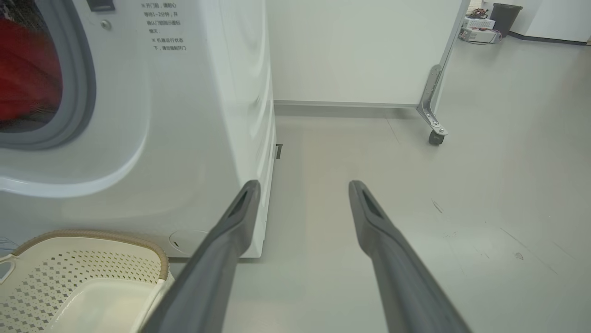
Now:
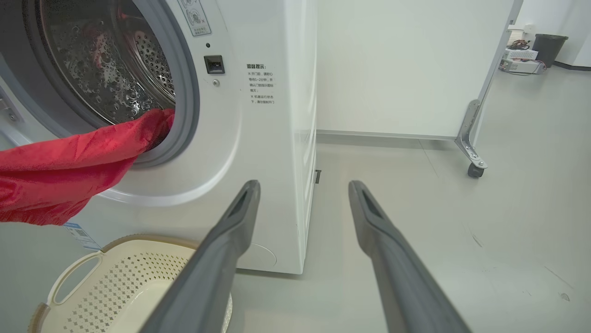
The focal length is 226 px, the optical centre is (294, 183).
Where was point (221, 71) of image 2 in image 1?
[110, 7]
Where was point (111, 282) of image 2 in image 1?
[34, 288]
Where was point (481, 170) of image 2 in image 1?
[441, 137]
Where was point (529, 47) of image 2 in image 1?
[487, 17]
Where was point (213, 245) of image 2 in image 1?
on the gripper
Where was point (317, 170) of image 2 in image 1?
[278, 144]
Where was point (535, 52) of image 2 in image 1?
[493, 22]
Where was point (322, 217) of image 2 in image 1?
[284, 194]
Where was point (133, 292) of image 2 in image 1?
[66, 296]
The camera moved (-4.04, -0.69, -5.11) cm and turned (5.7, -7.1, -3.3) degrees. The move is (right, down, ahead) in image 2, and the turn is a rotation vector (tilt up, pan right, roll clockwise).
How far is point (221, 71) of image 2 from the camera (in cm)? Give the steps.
Same point in image 1: (110, 7)
Lens distortion: too large to triangulate
Depth by eye ≈ 27.4 cm
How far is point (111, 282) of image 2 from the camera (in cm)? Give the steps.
Same point in image 1: (34, 288)
Lens distortion: too large to triangulate
Depth by eye ≈ 45.1 cm
